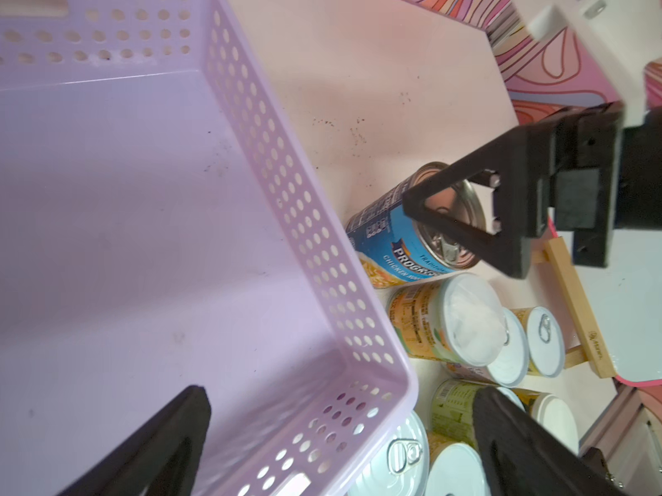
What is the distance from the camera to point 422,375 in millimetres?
307

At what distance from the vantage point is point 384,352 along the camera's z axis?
217 millimetres

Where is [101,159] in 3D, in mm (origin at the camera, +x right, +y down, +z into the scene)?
(-176, -64, 219)

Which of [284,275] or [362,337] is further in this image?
[284,275]

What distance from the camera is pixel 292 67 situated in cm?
32.3

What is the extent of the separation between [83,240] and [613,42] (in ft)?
1.090

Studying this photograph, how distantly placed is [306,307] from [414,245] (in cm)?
11.5

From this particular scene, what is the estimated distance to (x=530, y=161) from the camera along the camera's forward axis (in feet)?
0.416

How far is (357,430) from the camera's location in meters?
0.202

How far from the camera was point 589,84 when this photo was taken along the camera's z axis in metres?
0.504

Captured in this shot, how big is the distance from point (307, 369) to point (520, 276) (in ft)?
0.604

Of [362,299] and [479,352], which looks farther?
[479,352]

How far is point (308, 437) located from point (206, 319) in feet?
0.386

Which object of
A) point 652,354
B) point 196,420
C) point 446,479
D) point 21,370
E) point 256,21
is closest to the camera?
point 196,420

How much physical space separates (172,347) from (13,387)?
8.2 cm

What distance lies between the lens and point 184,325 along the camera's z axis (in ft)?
0.716

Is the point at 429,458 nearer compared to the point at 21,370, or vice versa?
the point at 21,370

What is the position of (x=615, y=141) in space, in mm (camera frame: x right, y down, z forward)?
(123, -43, 116)

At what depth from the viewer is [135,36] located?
0.215m

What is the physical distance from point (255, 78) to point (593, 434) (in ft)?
2.065

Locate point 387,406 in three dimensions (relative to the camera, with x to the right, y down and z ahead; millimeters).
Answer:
(41, 108, 204)

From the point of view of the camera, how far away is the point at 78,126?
0.715 ft

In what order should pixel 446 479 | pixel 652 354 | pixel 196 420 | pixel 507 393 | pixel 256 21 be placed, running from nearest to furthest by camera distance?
pixel 196 420 → pixel 446 479 → pixel 507 393 → pixel 256 21 → pixel 652 354
